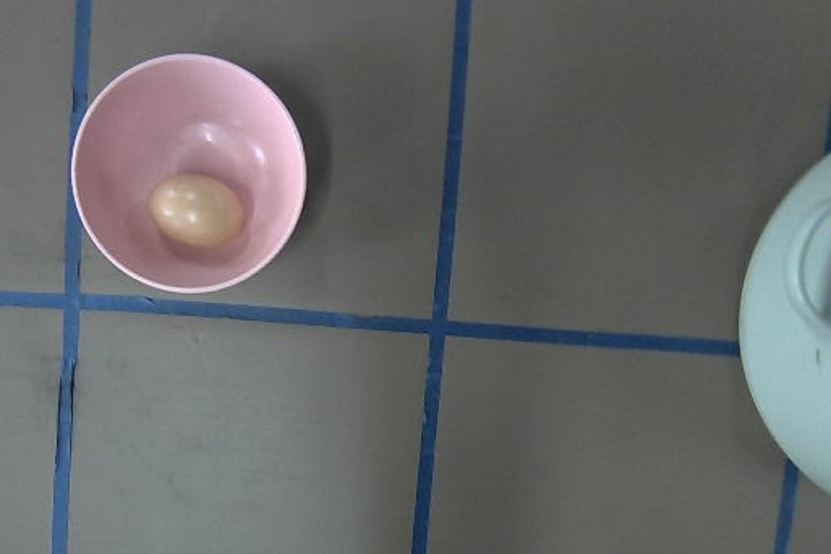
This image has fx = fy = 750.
the egg breadth - 5.7 cm
